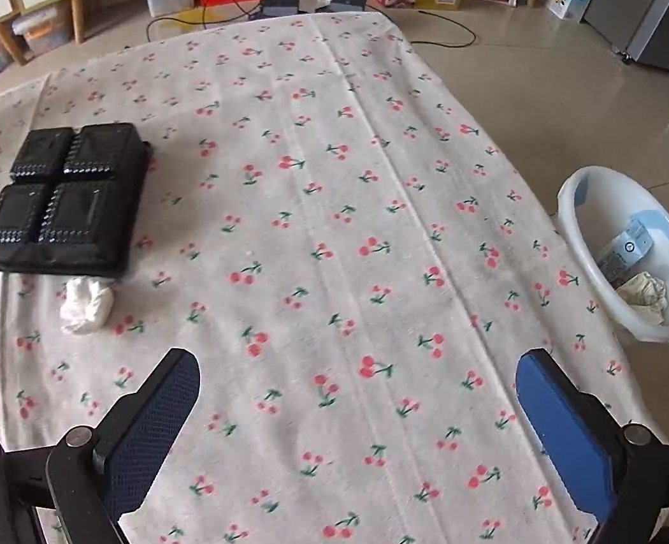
If I drew a straight line from point (346, 267) to point (367, 338), how long would it be?
a: 21cm b: 5cm c: 10cm d: 45cm
Answer:
b
the camera and point (367, 338) less than 14cm apart?
a: No b: Yes
Answer:
a
Compute the depth of point (664, 118) in camera coordinates.
a: 226cm b: 148cm c: 63cm d: 96cm
Answer:
d
Find the depth of point (332, 144).
a: 4cm b: 14cm c: 7cm d: 28cm
Answer:
d
Give me the depth of point (488, 126).
a: 79cm b: 118cm
Answer:
a
Report the depth value at point (110, 476).
a: 1cm b: 3cm c: 13cm d: 6cm
Answer:
d
Quick one: depth of point (467, 448)?
a: 10cm b: 37cm c: 19cm
Answer:
c
What's the distance from my viewpoint to point (346, 267)?
a: 39cm b: 9cm c: 14cm d: 23cm
Answer:
d
